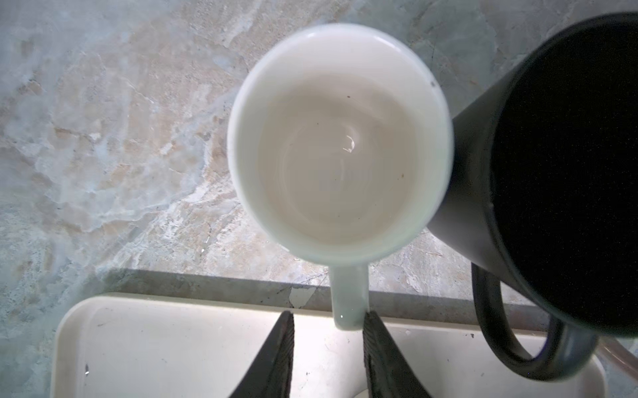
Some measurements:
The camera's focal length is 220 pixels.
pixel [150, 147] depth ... 16.7 cm
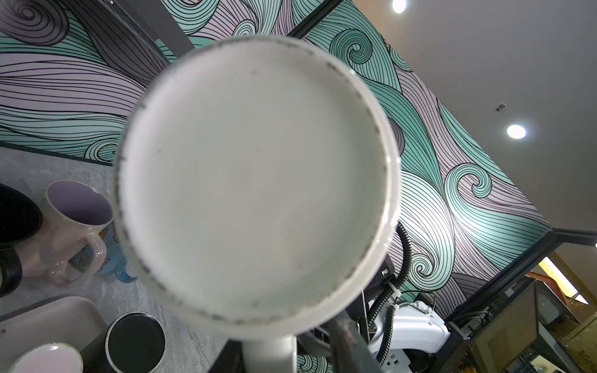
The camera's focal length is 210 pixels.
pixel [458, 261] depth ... 68.9 cm
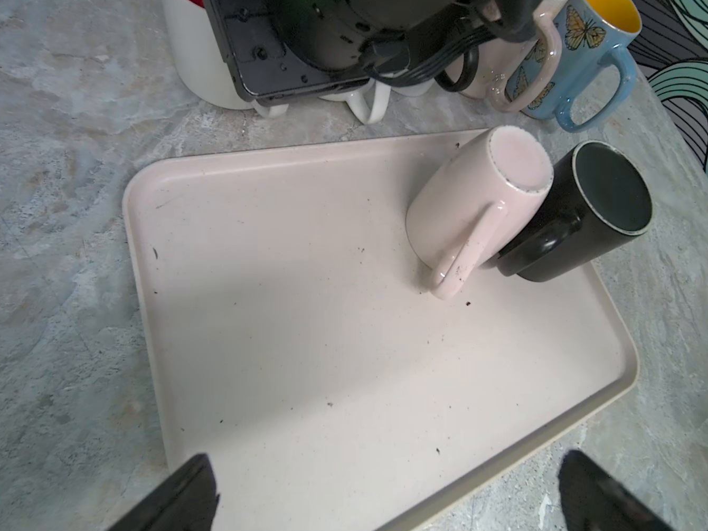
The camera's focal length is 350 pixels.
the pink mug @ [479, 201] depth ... 22.8 cm
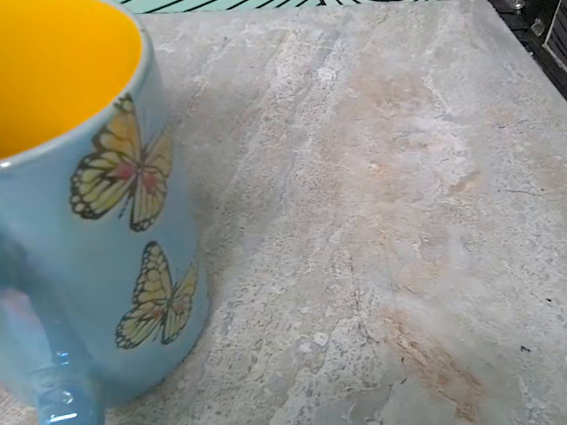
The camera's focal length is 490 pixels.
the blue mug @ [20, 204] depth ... 11.4 cm
